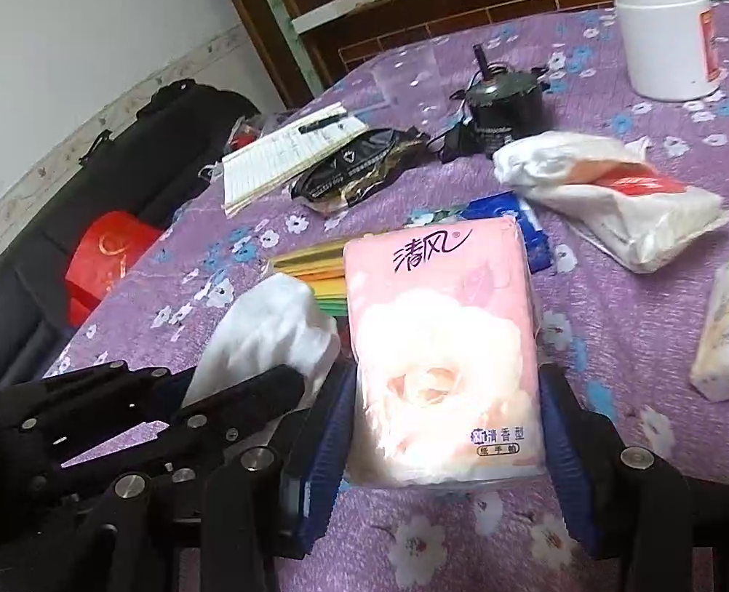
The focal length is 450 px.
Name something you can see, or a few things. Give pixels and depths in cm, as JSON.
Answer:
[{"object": "pink tissue pack", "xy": [442, 347], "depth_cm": 11.5}]

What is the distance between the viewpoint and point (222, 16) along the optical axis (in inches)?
63.55

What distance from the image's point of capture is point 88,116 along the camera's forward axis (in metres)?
1.27

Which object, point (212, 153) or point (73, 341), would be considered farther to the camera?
point (212, 153)

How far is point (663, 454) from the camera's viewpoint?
0.12 m

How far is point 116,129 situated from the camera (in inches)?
53.56

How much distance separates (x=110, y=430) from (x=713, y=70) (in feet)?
1.48

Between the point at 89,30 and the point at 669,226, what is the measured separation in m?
1.81

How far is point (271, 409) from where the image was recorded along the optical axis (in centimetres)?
15.6

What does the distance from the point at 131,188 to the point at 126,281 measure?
2.966 feet

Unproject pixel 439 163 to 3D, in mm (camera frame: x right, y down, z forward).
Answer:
(60, -110, 355)

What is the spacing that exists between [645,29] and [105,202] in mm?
1369

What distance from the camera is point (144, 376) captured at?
16.8 cm

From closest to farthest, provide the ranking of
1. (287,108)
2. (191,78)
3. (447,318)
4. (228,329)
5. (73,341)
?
(447,318)
(228,329)
(73,341)
(191,78)
(287,108)

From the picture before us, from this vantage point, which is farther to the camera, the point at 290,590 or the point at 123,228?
the point at 123,228

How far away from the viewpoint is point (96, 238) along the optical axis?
0.86 m

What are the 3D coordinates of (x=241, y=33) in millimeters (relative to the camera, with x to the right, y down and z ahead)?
(-597, -1134, 1699)

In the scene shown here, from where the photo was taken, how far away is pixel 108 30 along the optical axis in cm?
125.4
